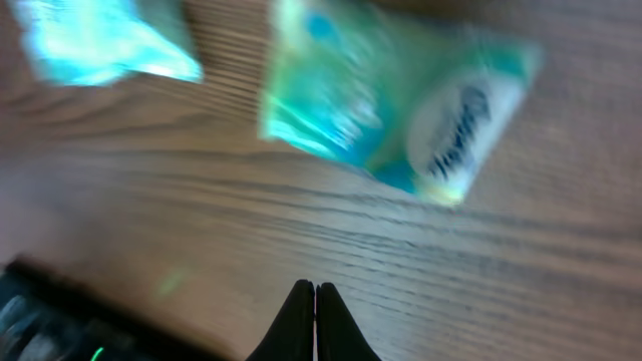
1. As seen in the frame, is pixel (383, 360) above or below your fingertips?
below
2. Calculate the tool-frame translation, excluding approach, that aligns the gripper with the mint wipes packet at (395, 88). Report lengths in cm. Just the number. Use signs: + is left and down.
(-2.8, -5.2)
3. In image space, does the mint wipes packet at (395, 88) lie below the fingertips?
no
